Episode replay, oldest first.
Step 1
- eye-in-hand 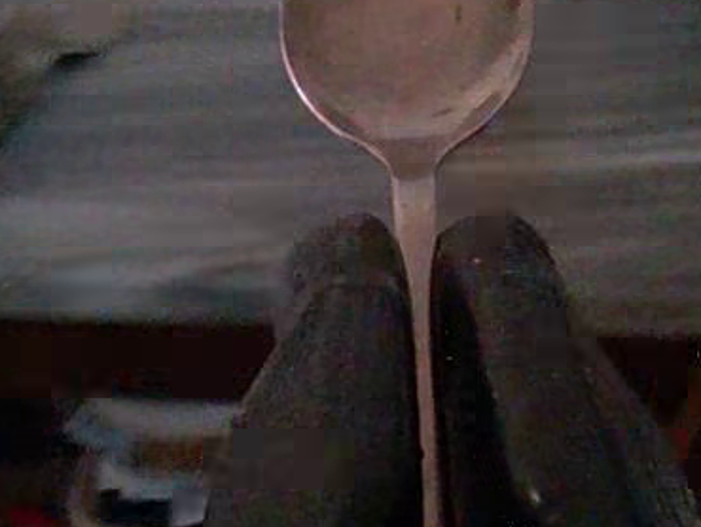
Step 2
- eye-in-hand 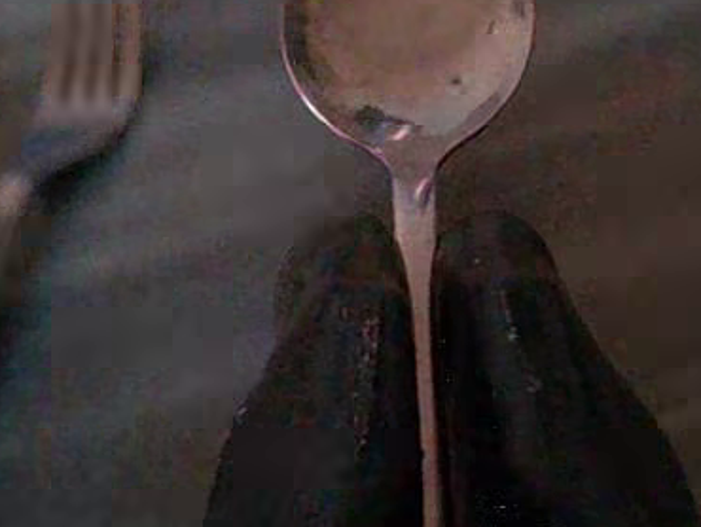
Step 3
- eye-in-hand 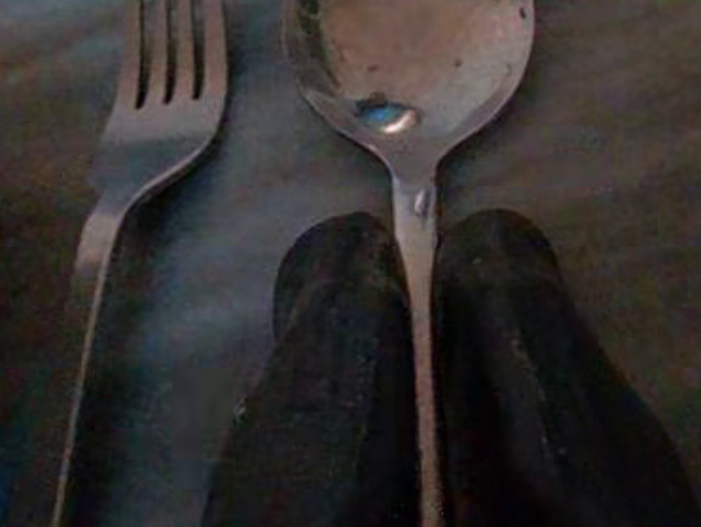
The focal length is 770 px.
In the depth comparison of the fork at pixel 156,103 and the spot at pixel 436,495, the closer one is the spot at pixel 436,495.
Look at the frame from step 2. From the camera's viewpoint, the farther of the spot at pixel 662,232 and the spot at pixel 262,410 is the spot at pixel 662,232.
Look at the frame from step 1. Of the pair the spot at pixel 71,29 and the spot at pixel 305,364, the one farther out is the spot at pixel 71,29.
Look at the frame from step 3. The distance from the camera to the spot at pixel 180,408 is 10cm.
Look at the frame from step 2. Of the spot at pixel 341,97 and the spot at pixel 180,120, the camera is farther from the spot at pixel 180,120.
